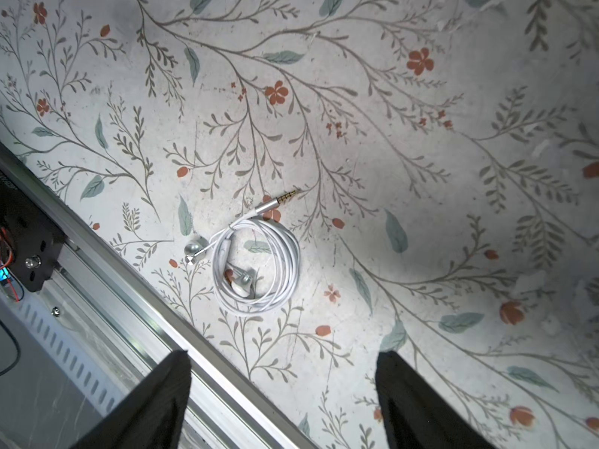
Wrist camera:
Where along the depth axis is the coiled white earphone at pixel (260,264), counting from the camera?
I'd estimate 0.189m.
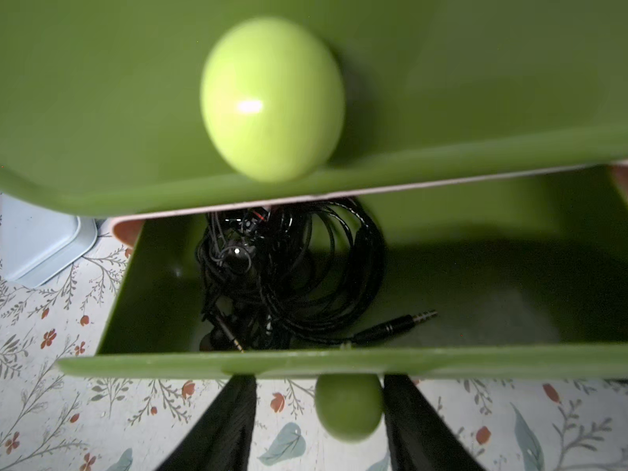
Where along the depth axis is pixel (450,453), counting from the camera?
I'd estimate 0.061m.
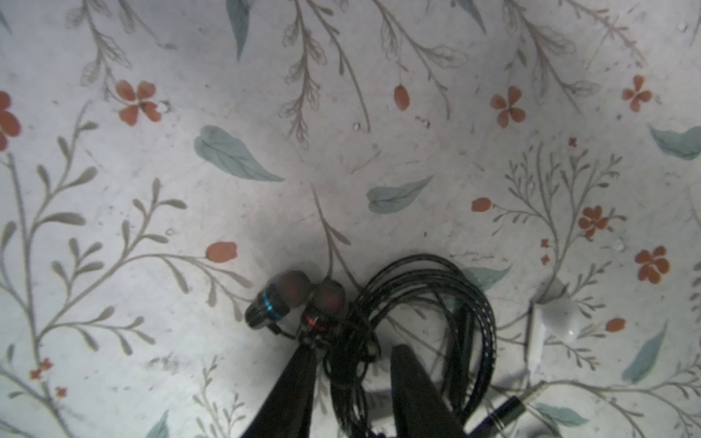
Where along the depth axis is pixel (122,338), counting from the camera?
I'd estimate 0.090m.
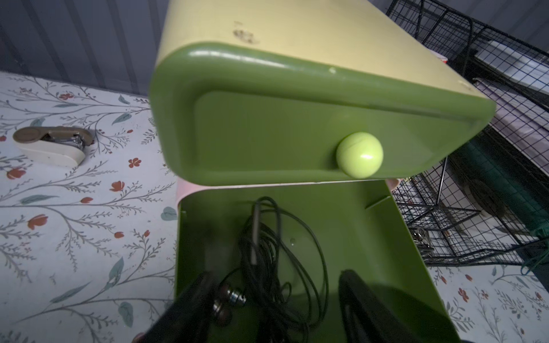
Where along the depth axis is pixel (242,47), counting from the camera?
I'd estimate 0.065m.
